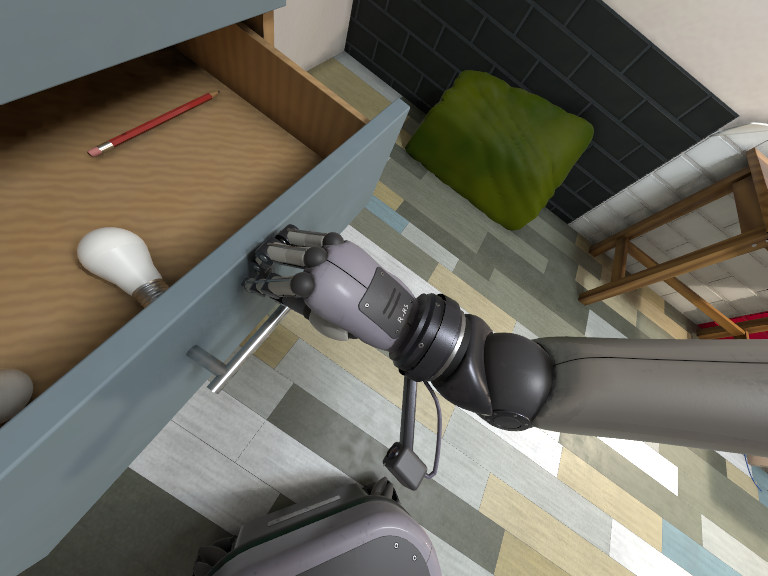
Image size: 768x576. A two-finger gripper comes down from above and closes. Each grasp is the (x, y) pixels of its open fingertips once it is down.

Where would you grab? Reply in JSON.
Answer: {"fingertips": [[141, 112], [176, 134]]}

